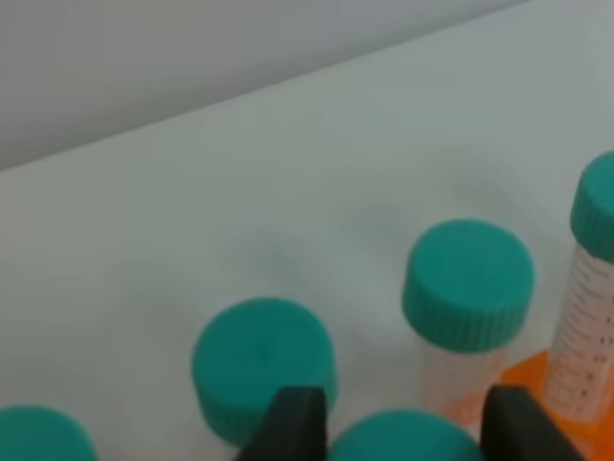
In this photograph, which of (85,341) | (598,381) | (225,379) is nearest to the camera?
(225,379)

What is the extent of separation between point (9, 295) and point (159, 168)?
0.243 ft

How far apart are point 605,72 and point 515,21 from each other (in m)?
0.05

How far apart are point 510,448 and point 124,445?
192 millimetres

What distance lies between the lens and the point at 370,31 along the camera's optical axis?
1.330 feet

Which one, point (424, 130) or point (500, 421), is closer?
point (500, 421)

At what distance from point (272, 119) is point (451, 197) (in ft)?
0.27

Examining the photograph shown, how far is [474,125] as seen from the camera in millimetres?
372

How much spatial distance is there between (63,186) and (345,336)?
0.12 metres

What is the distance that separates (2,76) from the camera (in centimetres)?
33.7

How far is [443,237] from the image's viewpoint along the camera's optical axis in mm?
151

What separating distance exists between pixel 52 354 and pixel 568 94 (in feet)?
0.78

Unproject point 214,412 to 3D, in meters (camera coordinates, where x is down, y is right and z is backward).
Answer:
(0.028, -0.014, -0.139)

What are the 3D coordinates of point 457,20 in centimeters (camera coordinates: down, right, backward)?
(-10.0, 7.2, -42.7)

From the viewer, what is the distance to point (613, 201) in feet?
0.49

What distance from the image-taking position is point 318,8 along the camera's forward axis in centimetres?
38.1

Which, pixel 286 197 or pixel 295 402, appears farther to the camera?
pixel 286 197

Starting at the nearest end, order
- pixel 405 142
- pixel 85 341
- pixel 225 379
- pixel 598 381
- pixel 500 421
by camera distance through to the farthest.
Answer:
1. pixel 500 421
2. pixel 225 379
3. pixel 598 381
4. pixel 85 341
5. pixel 405 142

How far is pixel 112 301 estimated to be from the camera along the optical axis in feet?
1.01

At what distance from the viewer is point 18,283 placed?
31.5cm

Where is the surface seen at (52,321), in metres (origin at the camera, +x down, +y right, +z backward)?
(0.030, -0.082, -0.303)

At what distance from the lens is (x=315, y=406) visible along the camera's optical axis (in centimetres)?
11.3
